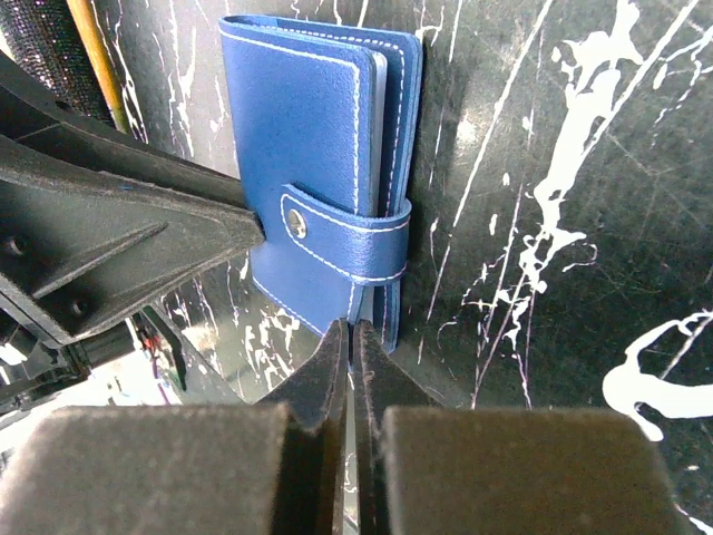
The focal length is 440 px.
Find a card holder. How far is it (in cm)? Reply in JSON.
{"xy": [323, 94], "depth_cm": 10.9}
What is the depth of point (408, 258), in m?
0.136
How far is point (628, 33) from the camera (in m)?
0.075
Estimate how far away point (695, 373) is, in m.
0.087
